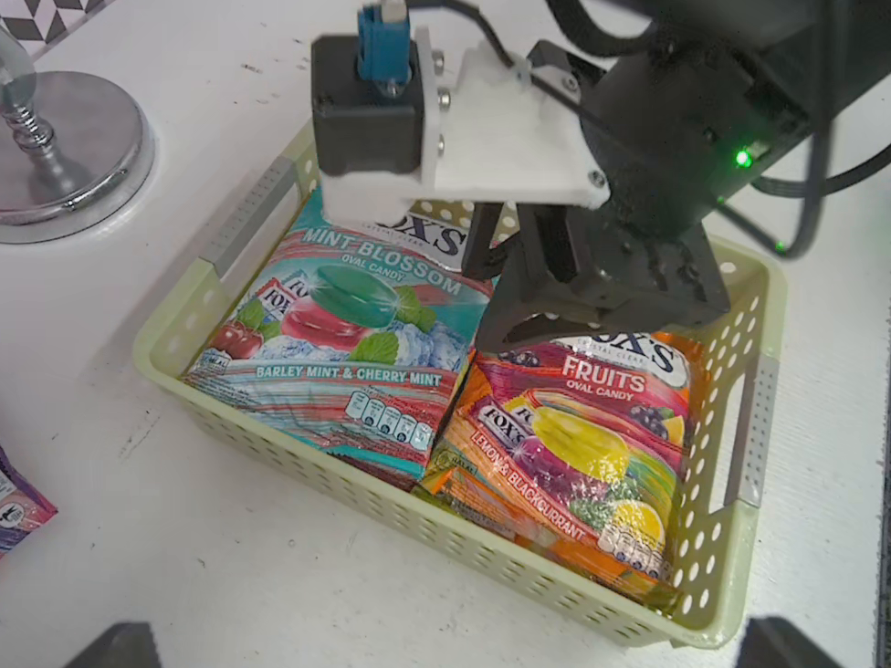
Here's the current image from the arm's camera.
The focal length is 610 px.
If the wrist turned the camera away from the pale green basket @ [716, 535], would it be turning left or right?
left
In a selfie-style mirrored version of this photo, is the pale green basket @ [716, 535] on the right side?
no
